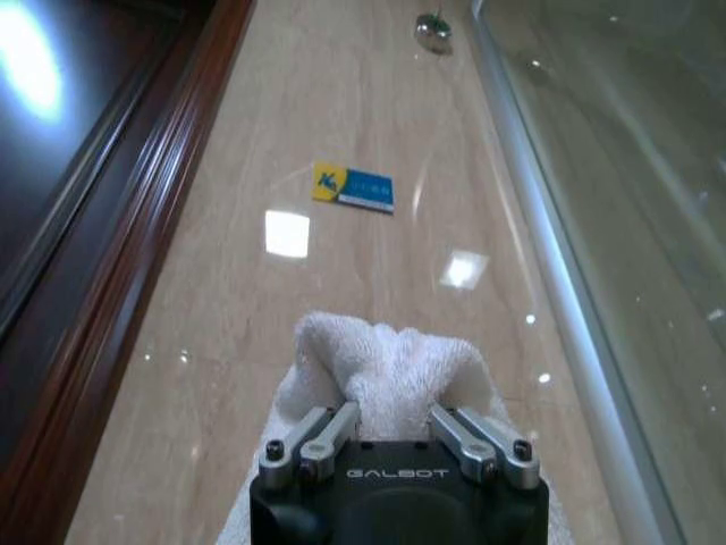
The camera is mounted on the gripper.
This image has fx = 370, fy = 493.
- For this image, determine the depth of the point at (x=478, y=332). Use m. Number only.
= 0.452
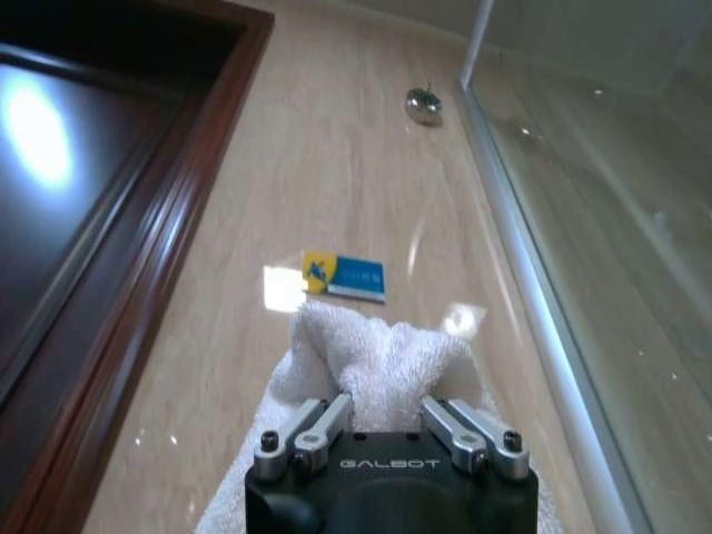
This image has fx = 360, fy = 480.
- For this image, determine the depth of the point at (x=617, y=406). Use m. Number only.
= 0.422
